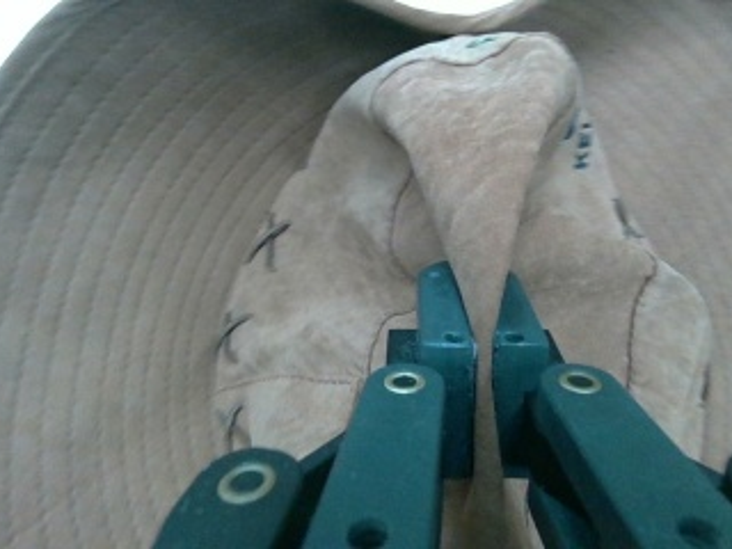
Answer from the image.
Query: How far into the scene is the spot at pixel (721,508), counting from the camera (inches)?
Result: Approximately 1.8 in
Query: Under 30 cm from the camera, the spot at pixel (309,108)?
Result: Yes
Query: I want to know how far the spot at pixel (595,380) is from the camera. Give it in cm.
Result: Approximately 7.1 cm
